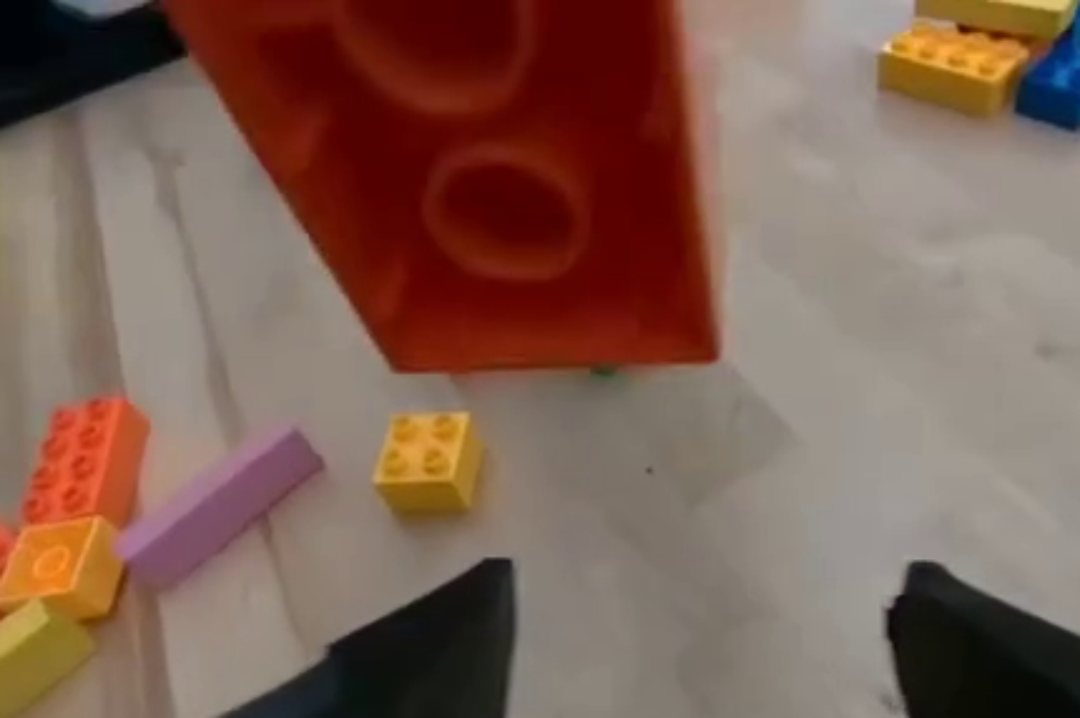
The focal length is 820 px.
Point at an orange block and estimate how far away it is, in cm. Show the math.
Position in the image: (86, 478)
Opposite edges: (40, 454), (136, 472)
Size in pixels = sqrt((136 - 40)^2 + (472 - 454)^2) = 98 px
True size ≈ 3.8 cm
Distance from the camera = focal length * true size / size in pixels = 820 * 3.8 / 98 = 31.8 cm
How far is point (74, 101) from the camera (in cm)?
59.1
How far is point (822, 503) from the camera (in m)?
0.282
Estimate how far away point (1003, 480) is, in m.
0.274
